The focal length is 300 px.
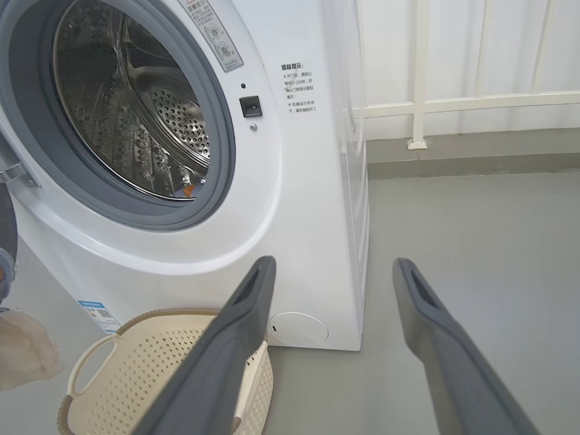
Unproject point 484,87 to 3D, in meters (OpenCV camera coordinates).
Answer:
(0.691, -0.462, 0.964)

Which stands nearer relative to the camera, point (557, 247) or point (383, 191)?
point (557, 247)

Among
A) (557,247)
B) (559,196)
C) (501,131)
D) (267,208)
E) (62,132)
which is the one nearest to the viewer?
(267,208)

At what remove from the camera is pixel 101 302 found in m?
0.62

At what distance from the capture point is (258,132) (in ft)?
1.16

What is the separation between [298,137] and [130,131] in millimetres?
558

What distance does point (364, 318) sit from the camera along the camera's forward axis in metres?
0.60

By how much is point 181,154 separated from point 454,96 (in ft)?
3.07

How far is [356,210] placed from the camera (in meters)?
0.47

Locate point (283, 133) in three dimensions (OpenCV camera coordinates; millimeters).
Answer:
(-6, -91, 326)

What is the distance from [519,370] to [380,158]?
77.8 cm

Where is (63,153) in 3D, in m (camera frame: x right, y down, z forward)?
(-0.347, -0.099, 0.485)

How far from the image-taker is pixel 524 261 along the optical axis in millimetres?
613

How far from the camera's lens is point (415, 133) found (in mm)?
1052

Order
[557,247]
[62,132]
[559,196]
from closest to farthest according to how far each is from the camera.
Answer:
[62,132] < [557,247] < [559,196]

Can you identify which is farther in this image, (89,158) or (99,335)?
(99,335)

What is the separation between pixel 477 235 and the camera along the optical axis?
2.349 feet

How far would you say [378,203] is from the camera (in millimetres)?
950

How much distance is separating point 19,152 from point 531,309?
3.002 ft

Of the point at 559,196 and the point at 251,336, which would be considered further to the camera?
the point at 559,196

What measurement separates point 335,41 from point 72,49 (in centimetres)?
56.6

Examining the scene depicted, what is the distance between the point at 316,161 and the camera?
333 millimetres

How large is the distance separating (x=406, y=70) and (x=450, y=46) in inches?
6.23
